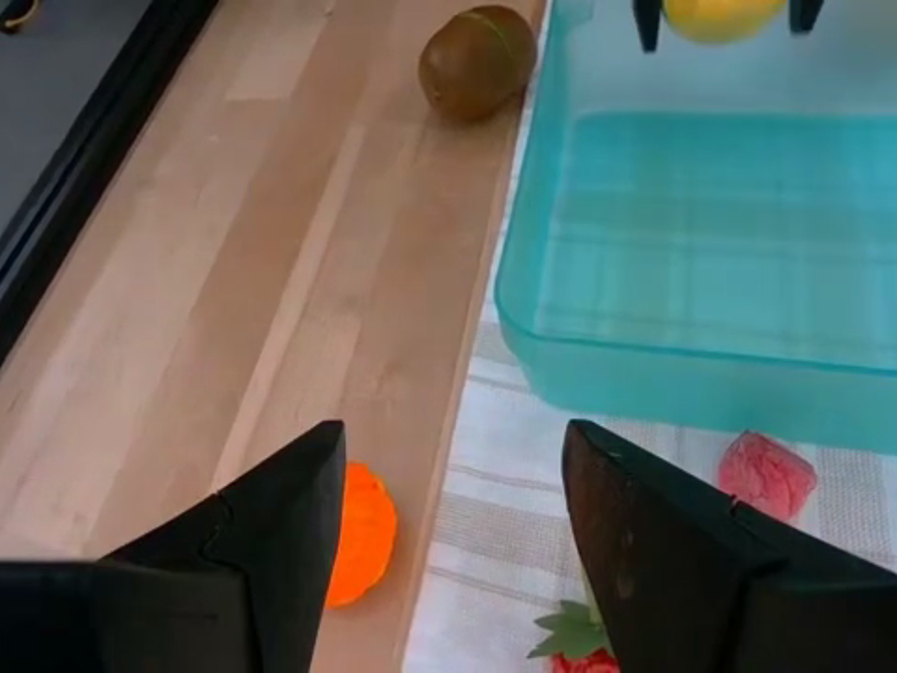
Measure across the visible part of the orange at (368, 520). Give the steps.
Actual size ≈ 4.3 cm
Edge pixels: (356, 601), (375, 475)
Size in pixels = √((375 − 356)² + (601 − 475)²) = 127 px
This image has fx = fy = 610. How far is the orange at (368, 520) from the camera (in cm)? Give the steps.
Distance from the camera = focal length × actual size ÷ size in pixels = 610 × 4.3 ÷ 127 = 20.7 cm
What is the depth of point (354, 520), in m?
0.20
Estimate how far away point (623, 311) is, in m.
0.26
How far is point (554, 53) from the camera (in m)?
0.26
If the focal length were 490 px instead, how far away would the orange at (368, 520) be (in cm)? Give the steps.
Distance from the camera = focal length × actual size ÷ size in pixels = 490 × 4.3 ÷ 127 = 16.6 cm
